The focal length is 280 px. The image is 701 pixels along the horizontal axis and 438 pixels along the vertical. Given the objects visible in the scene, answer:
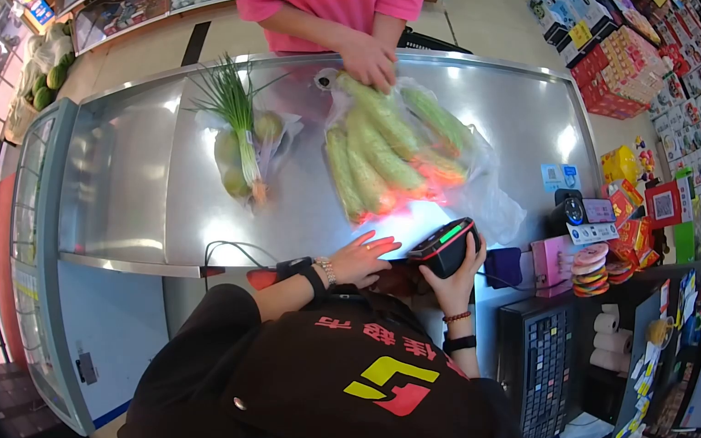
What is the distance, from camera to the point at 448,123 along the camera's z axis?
1.813ft

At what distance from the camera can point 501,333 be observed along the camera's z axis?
1.821ft

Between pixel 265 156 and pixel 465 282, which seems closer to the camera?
pixel 465 282

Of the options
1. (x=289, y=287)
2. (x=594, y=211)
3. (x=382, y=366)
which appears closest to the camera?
(x=382, y=366)

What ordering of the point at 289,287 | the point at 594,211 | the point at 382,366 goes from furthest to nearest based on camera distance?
the point at 594,211 → the point at 289,287 → the point at 382,366

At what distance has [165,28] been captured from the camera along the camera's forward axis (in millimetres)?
1567

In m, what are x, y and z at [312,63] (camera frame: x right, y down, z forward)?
(-0.101, -0.391, 0.633)

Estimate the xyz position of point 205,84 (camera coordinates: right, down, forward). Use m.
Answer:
(-0.392, -0.344, 0.615)

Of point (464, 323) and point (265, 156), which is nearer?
point (464, 323)

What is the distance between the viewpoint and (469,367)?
427 mm

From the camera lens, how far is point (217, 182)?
606mm

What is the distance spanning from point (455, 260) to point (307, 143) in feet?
1.330

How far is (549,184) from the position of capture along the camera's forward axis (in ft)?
2.084

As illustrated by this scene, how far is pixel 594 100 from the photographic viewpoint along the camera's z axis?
1419 millimetres

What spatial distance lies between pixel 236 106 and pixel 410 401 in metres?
0.598

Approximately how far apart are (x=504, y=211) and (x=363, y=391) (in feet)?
1.617

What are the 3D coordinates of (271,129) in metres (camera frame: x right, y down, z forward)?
(-0.165, -0.182, 0.543)

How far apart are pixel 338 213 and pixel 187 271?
37.0cm

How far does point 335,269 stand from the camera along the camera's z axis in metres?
0.518

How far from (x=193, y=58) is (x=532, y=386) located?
2.360 metres

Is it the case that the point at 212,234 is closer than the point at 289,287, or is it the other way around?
the point at 289,287

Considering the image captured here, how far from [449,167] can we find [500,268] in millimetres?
257

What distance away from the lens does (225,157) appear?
528 millimetres
